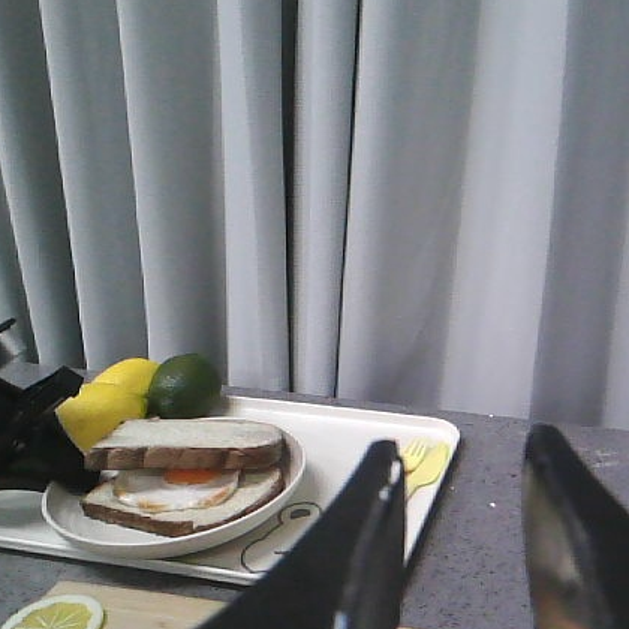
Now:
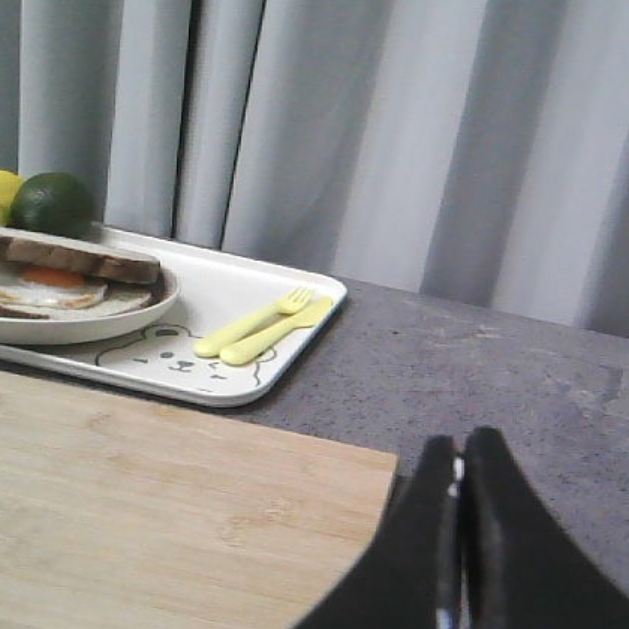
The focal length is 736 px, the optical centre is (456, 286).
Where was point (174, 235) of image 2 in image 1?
[293, 389]
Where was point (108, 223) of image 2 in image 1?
[233, 386]
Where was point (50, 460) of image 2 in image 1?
out of view
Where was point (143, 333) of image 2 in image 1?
[279, 517]
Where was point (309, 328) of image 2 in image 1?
[430, 486]
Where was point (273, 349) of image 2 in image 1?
hidden
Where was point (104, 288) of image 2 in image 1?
[236, 474]
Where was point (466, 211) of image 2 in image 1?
[566, 332]
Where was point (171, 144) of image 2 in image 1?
[280, 305]
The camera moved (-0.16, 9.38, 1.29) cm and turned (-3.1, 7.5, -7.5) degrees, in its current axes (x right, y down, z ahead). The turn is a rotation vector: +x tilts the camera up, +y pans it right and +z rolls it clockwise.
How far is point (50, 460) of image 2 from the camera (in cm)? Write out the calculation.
Same point in image 1: out of view, so can't triangulate
Depth ≈ 38.8 cm
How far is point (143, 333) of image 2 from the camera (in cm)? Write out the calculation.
Same point in image 1: (279, 517)
Lens distortion: small
Corrected for the turn = (279, 517) rotated by (3.1, -7.5, 7.5) degrees = (149, 451)
Disparity in y = 451 − 333 = 118 px
Pixels from centre = 451 − 286 = 165 px
Depth = (focal length × move down − pixels from centre × move ahead) ÷ disparity = (736 × 9.38 − 165 × 1.29) ÷ 118 = (6903.68 − 212.85) ÷ 118 = 6690.83 ÷ 118 = 56.7 cm
